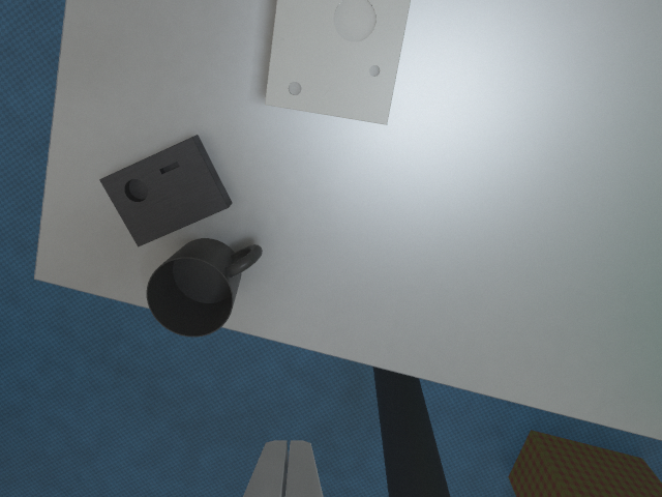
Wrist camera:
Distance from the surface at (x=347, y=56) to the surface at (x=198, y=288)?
approximately 257 mm

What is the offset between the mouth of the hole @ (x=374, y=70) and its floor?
approximately 5 mm

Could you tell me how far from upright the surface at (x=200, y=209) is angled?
approximately 90°

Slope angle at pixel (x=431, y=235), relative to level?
approximately 0°

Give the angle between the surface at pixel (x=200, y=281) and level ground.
approximately 0°

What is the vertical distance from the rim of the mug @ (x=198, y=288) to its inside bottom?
approximately 60 mm

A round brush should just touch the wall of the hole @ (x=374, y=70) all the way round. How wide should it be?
approximately 8 mm

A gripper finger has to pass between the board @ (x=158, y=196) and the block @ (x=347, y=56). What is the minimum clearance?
approximately 74 mm

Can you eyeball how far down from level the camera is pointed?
approximately 72°

